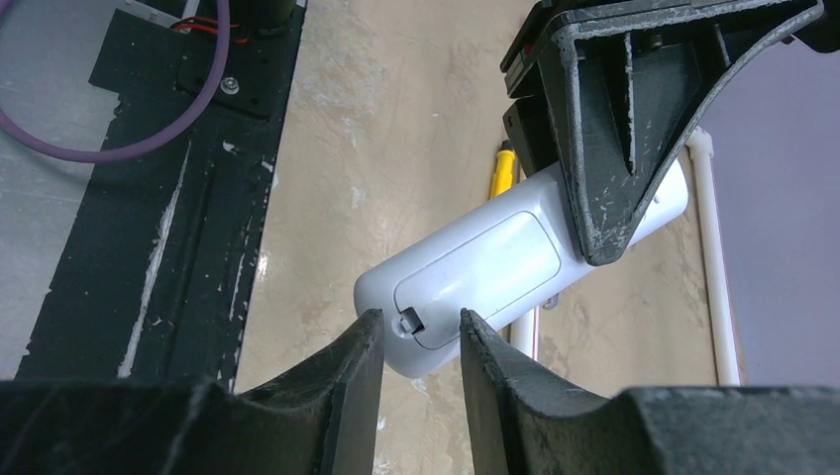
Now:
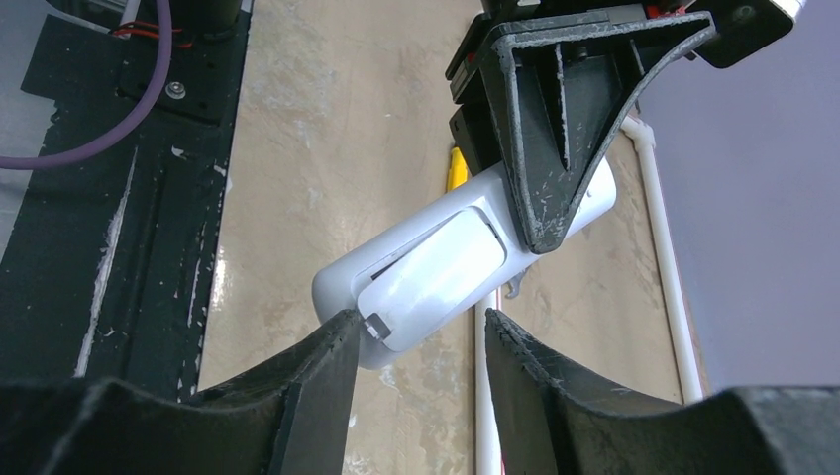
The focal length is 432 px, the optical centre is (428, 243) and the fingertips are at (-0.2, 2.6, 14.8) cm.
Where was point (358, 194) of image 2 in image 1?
[400, 195]
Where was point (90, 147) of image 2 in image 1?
[149, 141]
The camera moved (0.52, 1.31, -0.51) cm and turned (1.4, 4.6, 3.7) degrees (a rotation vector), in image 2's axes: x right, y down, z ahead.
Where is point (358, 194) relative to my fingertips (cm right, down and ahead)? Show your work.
In image 1: (400, 195)
Lens distortion: small
Corrected for the turn = (400, 195) rotated by (-1.4, -4.6, -3.7) degrees = (362, 208)
Shift in y = 208 - 194 = 14 px
Pixels from centre = 208 - 243 = -35 px
Depth = (focal length · move down - pixels from centre · move ahead) / shift = (432 · 1.31 - (-35) · (-0.51)) / 14 = (565.92 - 17.85) / 14 = 548.07 / 14 = 39.1 cm
Right of the camera = (x - centre x) · depth / focal length = (358 - 428) · 39.1 / 432 = -6.3 cm
Down from the camera = (y - centre y) · depth / focal length = (194 - 243) · 39.1 / 432 = -4.4 cm
Offset = (right, down, depth) - fingertips = (-6.3, -4.4, 39.1) - (-0.2, 2.6, 14.8) = (-6.1, -7.0, 24.3) cm
Would the fingertips close on that exact spot? no
